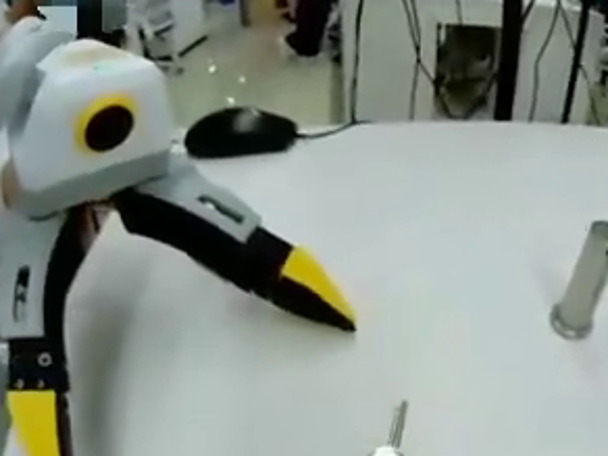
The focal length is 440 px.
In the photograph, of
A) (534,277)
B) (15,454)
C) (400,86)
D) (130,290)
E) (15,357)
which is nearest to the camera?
(15,357)

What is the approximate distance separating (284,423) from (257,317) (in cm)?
6.9

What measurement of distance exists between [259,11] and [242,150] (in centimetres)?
491.6

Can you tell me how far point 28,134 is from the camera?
0.151 metres

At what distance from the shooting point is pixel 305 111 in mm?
2498

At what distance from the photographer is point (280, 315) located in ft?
0.783

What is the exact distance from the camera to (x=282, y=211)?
0.323m

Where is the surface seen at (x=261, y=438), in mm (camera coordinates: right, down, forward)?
(-21, 91, 178)

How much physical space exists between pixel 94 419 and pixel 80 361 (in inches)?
1.73

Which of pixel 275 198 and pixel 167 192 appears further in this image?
pixel 275 198

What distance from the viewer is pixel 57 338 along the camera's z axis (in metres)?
0.149

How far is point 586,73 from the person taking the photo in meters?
1.636

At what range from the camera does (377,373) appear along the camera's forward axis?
0.199 m

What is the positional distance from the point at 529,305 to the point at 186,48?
4.519 metres

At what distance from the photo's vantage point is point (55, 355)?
14.4 centimetres

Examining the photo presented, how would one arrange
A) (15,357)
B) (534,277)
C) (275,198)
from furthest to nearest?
(275,198), (534,277), (15,357)

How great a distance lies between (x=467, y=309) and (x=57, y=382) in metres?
0.202

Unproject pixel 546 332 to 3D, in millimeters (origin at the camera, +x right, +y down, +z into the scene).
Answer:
(128, 54, 205)

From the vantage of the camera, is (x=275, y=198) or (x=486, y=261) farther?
(x=275, y=198)

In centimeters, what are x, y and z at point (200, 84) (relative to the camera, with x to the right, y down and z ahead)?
(-81.8, -111.3, 324.5)

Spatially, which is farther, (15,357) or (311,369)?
(311,369)

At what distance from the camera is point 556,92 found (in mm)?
1683

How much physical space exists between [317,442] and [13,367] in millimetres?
130
